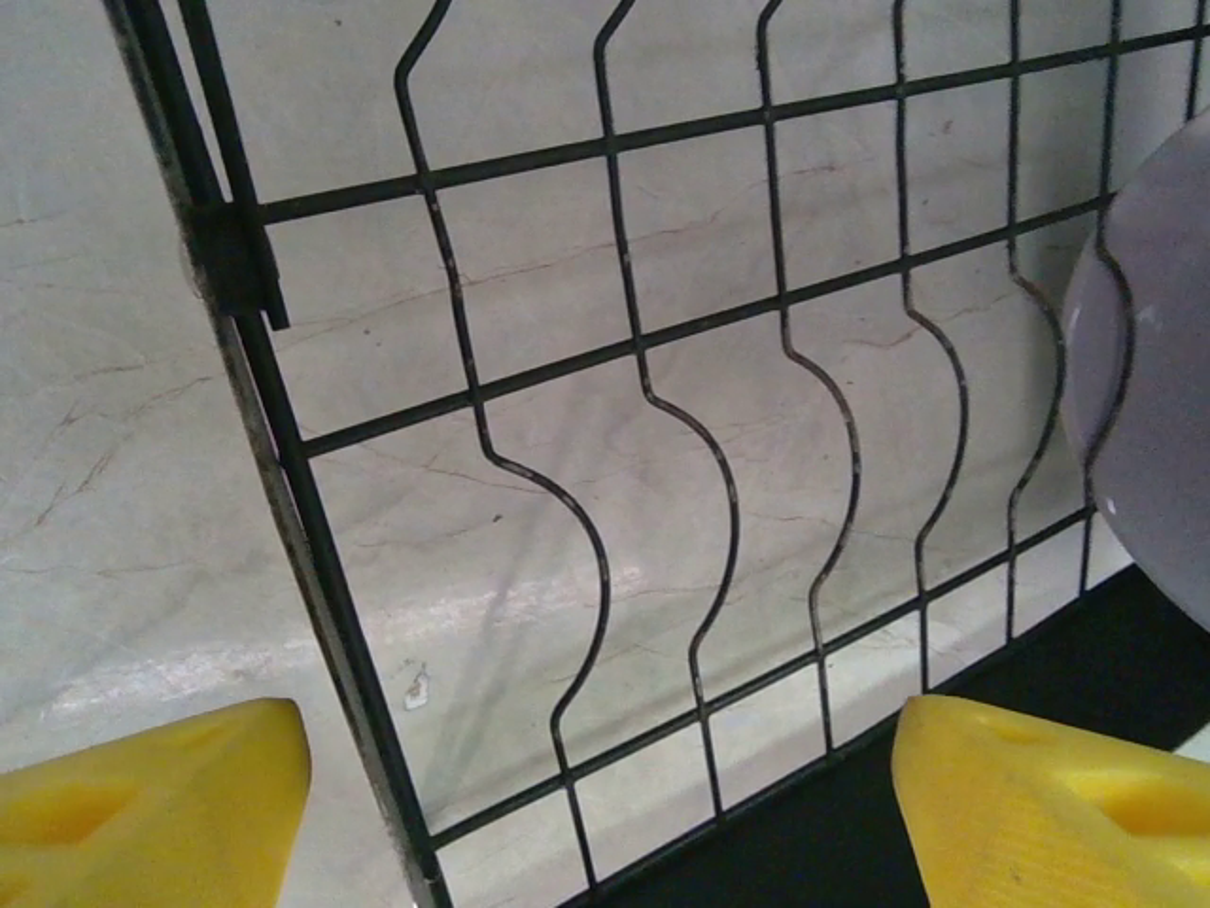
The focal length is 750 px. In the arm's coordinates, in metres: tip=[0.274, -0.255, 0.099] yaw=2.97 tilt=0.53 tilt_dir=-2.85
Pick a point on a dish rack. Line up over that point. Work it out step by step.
Dish rack: at (1116, 666)
Spot straight below the gripper: (429, 545)
Gap right in the image ≈ 0.184 m
Gap up in the image ≈ -0.052 m
Image right, in the arm's axes = (cos(yaw), sin(yaw)) = (cos(2.97), sin(2.97)) = (-0.985, 0.171)
Image up, in the arm's axes = (-sin(yaw), cos(yaw)) = (-0.171, -0.985)
Move = gap right * image right + gap up * image up = 0.184 * (-0.985, 0.171) + (-0.052) * (-0.171, -0.985) = (-0.172, 0.083) m
New position = tip + move = (0.274, -0.255) + (-0.172, 0.083) = (0.102, -0.172) m
Distance to move = sqrt((-0.172)^2 + 0.083^2) = 0.191 m
Lined up before moving (within 0.02 m)? 0.191 >= 0.02, so no
